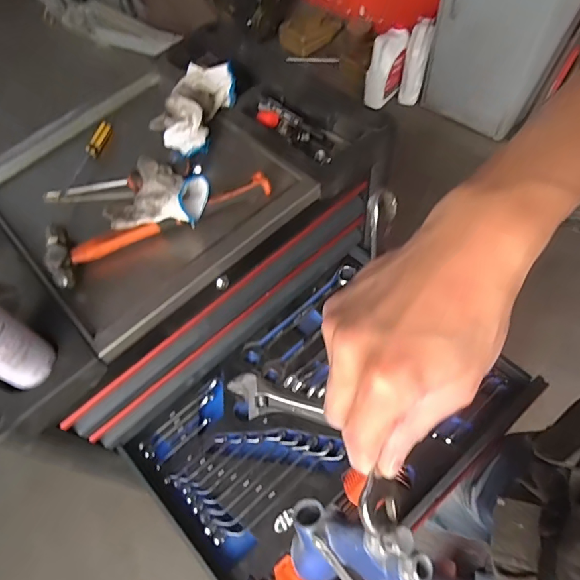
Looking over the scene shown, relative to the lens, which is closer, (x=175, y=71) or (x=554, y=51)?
(x=175, y=71)

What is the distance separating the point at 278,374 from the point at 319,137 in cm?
40.3

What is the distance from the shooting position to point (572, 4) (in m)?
1.65

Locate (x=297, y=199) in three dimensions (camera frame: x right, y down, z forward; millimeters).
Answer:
(10, -126, 631)

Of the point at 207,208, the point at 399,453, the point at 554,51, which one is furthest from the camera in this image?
the point at 554,51

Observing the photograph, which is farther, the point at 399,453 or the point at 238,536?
the point at 238,536

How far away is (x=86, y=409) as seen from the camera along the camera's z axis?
56.7 centimetres

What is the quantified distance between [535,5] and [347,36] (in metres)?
0.89

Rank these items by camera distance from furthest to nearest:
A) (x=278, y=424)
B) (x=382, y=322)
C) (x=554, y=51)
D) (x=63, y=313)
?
(x=554, y=51)
(x=278, y=424)
(x=63, y=313)
(x=382, y=322)

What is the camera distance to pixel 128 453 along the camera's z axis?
2.244ft

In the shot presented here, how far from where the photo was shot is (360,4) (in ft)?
7.79

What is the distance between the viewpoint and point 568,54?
178.5 centimetres

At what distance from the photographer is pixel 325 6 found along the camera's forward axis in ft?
7.89

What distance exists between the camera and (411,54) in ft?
6.51

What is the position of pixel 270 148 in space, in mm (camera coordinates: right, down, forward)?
(-30, -210, 673)

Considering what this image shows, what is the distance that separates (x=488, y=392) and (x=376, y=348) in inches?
23.97

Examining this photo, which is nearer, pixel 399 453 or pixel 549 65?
pixel 399 453

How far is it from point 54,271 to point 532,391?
28.88 inches

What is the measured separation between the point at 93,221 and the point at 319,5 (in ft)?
7.33

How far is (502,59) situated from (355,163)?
1.52 m

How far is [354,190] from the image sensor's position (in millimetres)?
704

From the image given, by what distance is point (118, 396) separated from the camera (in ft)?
2.00

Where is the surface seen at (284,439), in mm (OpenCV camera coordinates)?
(-9, 255, 707)
